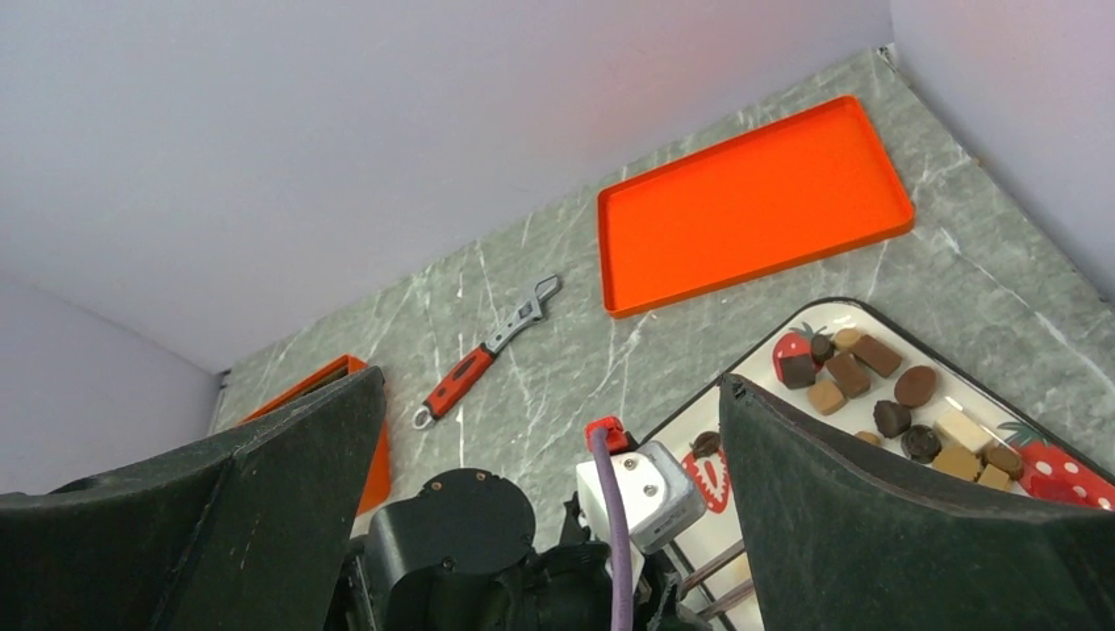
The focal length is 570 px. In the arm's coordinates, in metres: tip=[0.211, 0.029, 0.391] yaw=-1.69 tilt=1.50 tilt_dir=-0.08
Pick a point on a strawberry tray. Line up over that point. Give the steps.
Strawberry tray: at (1063, 476)
Where the gripper would land: (809, 599)
Gap right in the picture ≈ 0.181 m
Gap up in the picture ≈ 0.061 m
Picture right, in the arm's axes = (cos(yaw), sin(yaw)) = (cos(-1.69), sin(-1.69)) = (-0.119, -0.993)
Picture up, in the arm's axes = (-sin(yaw), cos(yaw)) = (0.993, -0.119)
Move = gap right × picture right + gap up × picture up = 0.181 × (-0.119, -0.993) + 0.061 × (0.993, -0.119) = (0.039, -0.187) m
Target = tip + move = (0.211, 0.029) + (0.039, -0.187) = (0.250, -0.158) m
Distance to move = √(0.039² + (-0.187)²) = 0.191 m
Lined up to begin with (within 0.02 m)? 0.191 ≥ 0.02, so no
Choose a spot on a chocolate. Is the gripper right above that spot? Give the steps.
Chocolate: at (869, 349)
Where the gripper would land: (809, 599)
Gap right in the picture ≈ 0.094 m
Gap up in the picture ≈ 0.181 m
Picture right, in the arm's axes = (cos(yaw), sin(yaw)) = (cos(-1.69), sin(-1.69)) = (-0.119, -0.993)
Picture up, in the arm's axes = (-sin(yaw), cos(yaw)) = (0.993, -0.119)
Move = gap right × picture right + gap up × picture up = 0.094 × (-0.119, -0.993) + 0.181 × (0.993, -0.119) = (0.169, -0.115) m
Target = tip + move = (0.211, 0.029) + (0.169, -0.115) = (0.380, -0.086) m
Distance to move = √(0.169² + (-0.115)²) = 0.204 m
Lined up (within 0.02 m)? 0.204 ≥ 0.02, so no
